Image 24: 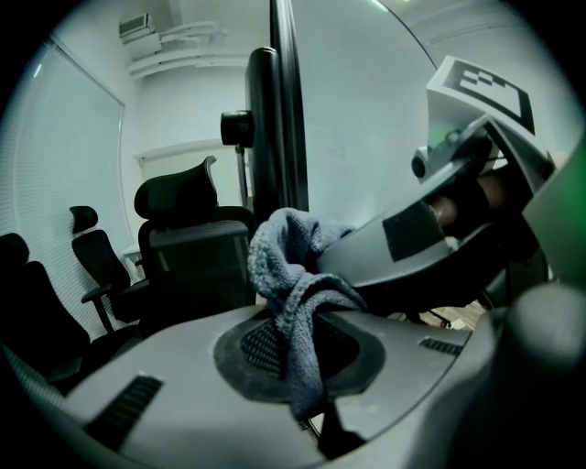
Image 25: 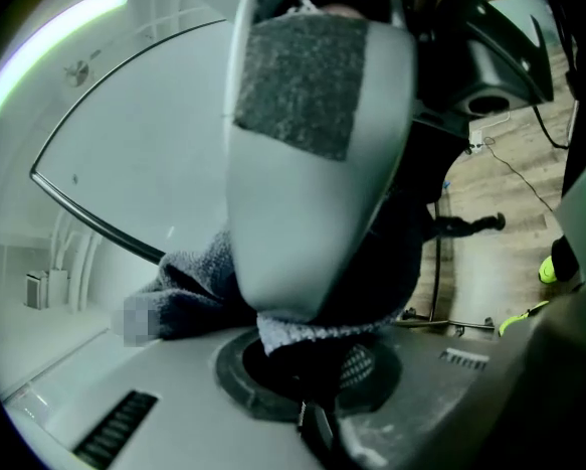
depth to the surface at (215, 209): 0.7 ft
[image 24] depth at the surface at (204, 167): 0.8 ft
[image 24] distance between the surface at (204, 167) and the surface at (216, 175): 4.4 ft
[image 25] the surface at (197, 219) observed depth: 0.6 ft
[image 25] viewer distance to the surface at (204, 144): 0.7 ft
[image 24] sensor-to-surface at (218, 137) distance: 4.0 ft
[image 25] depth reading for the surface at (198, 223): 0.6 ft
